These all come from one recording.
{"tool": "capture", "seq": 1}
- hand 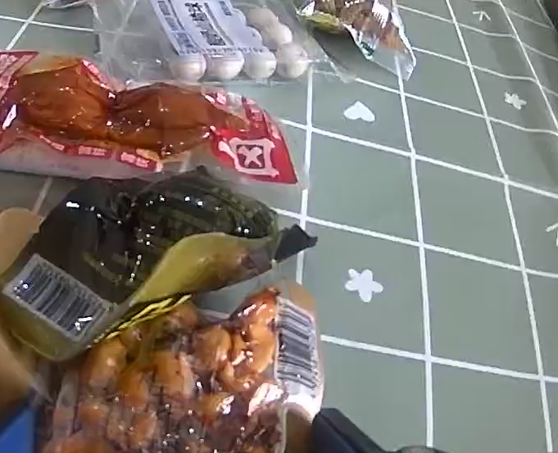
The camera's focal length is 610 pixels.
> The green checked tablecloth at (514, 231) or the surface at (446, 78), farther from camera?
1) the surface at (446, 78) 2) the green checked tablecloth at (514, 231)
1
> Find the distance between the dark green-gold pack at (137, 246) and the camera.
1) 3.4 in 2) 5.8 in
2
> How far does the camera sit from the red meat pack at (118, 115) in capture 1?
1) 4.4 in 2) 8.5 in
2
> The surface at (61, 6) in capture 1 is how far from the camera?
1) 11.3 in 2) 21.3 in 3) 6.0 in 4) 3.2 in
1
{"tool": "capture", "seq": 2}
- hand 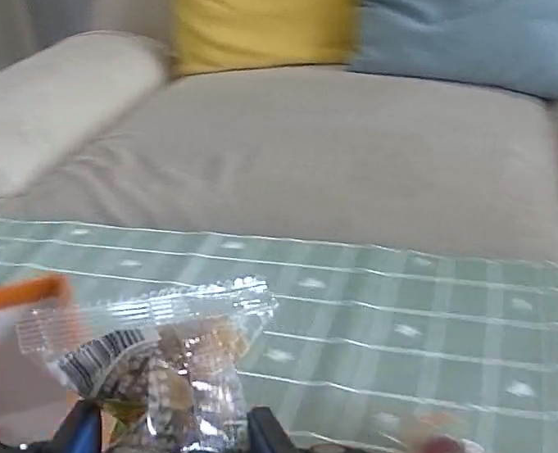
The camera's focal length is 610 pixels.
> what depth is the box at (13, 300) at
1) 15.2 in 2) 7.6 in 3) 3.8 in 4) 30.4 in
1
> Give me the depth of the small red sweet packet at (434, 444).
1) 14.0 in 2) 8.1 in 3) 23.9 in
1
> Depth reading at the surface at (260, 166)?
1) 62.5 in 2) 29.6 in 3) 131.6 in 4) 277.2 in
2
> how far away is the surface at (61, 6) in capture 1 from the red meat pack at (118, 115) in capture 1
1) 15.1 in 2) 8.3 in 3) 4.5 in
3
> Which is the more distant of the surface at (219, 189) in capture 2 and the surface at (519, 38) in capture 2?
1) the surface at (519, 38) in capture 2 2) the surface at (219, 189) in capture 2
1
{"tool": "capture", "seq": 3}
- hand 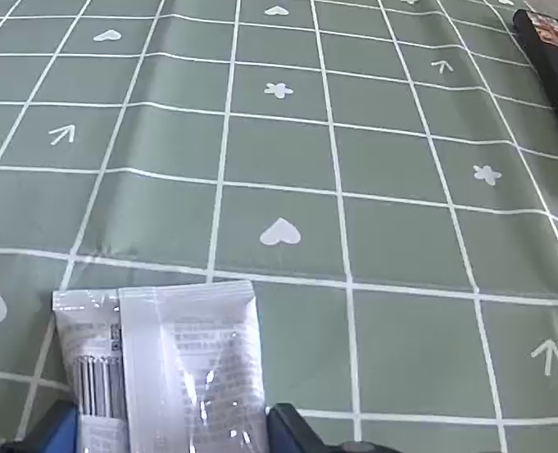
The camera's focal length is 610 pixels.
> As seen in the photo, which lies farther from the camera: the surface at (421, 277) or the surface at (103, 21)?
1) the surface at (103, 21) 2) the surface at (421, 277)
1
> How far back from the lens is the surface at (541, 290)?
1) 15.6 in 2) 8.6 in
2
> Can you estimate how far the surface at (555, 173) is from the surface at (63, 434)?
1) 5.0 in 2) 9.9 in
2
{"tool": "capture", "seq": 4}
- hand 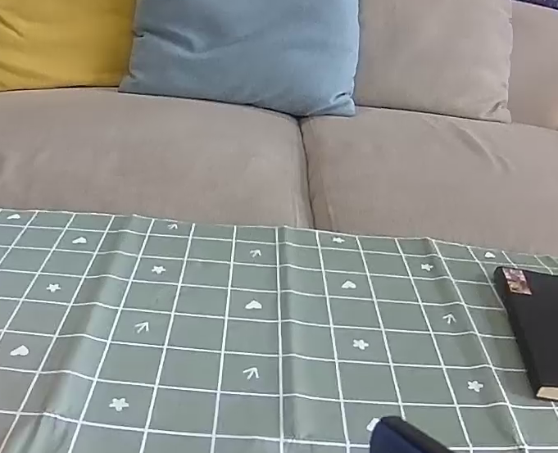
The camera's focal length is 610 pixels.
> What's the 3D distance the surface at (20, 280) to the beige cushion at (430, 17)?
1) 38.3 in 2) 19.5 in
1
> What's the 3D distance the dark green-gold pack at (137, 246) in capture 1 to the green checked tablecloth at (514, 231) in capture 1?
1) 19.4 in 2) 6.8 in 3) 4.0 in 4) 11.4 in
2
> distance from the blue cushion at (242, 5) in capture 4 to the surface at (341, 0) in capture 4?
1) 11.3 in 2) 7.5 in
2
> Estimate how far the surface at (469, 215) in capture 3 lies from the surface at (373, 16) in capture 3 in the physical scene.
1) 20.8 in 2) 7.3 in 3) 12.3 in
2
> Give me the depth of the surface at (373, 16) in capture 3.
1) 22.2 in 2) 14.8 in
2
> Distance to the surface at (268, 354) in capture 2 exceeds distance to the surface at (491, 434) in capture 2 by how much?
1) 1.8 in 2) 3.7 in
2
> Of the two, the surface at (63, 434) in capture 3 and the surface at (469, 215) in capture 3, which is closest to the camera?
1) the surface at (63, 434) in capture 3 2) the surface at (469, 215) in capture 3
1
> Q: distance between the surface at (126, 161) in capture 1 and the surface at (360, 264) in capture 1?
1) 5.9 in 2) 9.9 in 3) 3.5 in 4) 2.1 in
3
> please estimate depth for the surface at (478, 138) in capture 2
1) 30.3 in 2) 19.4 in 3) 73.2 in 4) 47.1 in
1
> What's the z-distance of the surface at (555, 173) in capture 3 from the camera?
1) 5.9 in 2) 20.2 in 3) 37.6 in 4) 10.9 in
4
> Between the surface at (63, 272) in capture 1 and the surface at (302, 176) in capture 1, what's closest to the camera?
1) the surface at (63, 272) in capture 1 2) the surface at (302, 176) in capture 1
1
